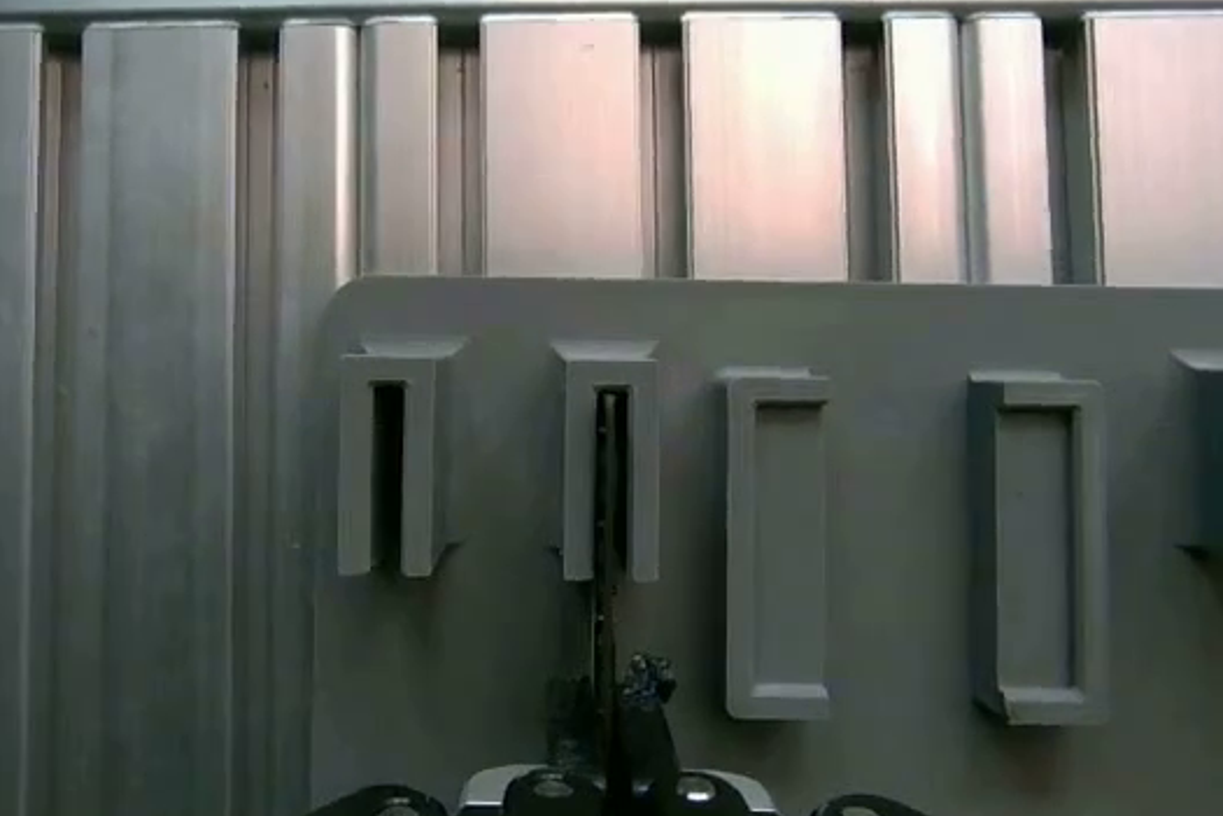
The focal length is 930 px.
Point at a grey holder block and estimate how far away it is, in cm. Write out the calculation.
Pixel: (1040, 584)
Opposite edges: (1035, 375), (1042, 724)
Size in the image = √((1042 - 1035)² + (724 - 375)²) = 349 px
True size ≈ 6.0 cm
Distance from the camera = focal length · true size / size in the image = 930 · 6.0 / 349 = 16.0 cm
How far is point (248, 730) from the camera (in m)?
0.17
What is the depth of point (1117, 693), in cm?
16.9
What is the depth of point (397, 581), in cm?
17.1
